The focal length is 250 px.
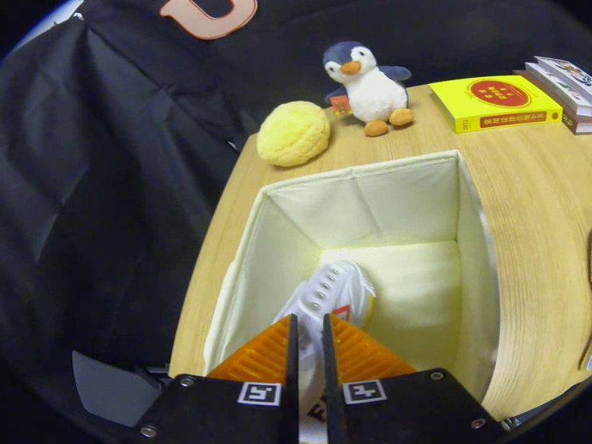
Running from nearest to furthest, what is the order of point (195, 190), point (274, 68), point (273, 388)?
point (273, 388) < point (274, 68) < point (195, 190)

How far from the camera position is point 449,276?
0.238 m

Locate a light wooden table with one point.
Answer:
(547,194)

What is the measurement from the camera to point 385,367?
0.078 metres

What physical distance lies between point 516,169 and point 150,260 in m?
1.058

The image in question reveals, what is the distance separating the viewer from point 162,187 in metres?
0.865

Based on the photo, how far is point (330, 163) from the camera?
47.3 cm

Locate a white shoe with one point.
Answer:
(333,295)

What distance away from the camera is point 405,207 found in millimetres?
221

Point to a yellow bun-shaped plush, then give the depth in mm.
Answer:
(292, 133), 441 mm

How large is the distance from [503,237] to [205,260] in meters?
0.535

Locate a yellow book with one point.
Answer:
(494, 105)

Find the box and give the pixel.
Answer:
(479, 238)

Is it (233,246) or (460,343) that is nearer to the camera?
(460,343)

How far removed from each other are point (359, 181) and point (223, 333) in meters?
0.184

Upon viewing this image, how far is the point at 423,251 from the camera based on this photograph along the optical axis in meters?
0.273

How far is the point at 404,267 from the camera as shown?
277 mm

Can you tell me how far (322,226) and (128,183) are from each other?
79.3cm

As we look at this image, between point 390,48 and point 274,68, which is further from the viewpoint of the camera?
point 274,68

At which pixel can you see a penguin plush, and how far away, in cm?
(369, 88), 38.4 cm

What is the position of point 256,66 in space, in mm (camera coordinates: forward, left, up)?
(651, 135, 579)

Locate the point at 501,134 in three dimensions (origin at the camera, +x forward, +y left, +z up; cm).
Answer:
(29.3, -35.5, 17.4)

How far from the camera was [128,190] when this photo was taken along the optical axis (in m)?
0.737
